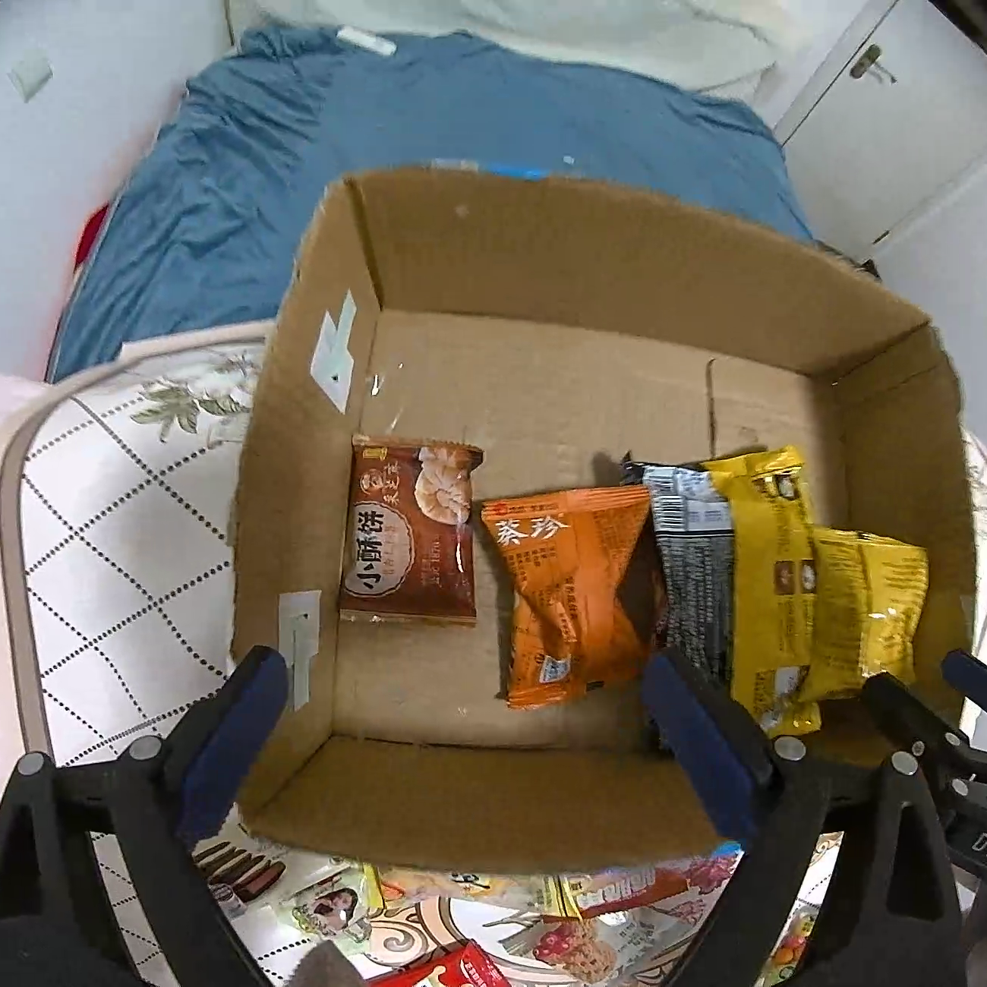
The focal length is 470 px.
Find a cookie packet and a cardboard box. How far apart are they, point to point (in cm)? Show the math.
Cookie packet: pixel (408, 563), depth: about 21.6 cm
Cardboard box: pixel (559, 327), depth: about 24.8 cm
Offset across the image: about 15.1 cm
Depth offset = 24.8 - 21.6 = 3.2 cm
Distance = sqrt(offset across the image^2 + depth offset^2) = sqrt(15.1^2 + 3.2^2) = 15.4 cm
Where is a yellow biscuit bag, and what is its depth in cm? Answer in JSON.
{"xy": [766, 495], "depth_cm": 20.6}
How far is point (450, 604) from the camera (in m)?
0.215
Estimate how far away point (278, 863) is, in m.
0.178
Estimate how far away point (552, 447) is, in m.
0.237
